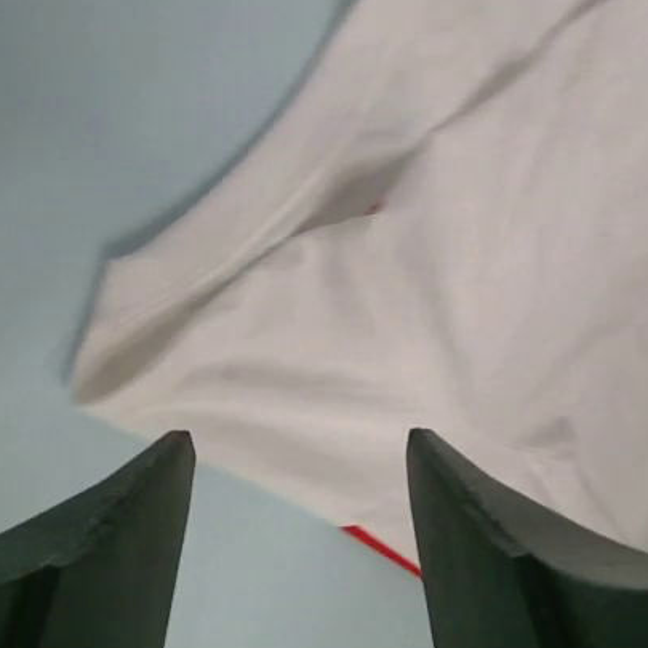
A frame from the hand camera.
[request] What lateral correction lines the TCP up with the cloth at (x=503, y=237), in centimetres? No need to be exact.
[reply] right: 10 centimetres
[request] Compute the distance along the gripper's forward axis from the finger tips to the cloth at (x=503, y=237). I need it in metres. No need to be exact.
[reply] 0.16 metres
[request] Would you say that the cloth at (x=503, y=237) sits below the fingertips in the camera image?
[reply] no
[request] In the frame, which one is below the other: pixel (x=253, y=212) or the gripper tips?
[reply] the gripper tips
